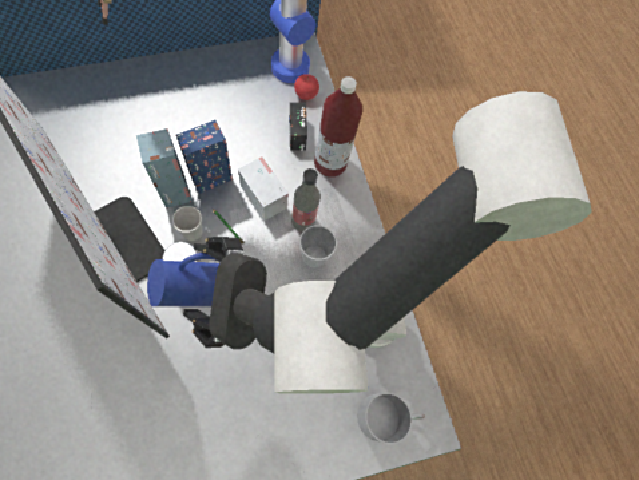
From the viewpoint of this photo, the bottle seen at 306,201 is 94.3 centimeters away.
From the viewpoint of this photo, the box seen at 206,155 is 96.8 centimeters away.
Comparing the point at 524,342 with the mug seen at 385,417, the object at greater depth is the point at 524,342.
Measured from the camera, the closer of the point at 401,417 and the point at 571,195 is the point at 571,195.
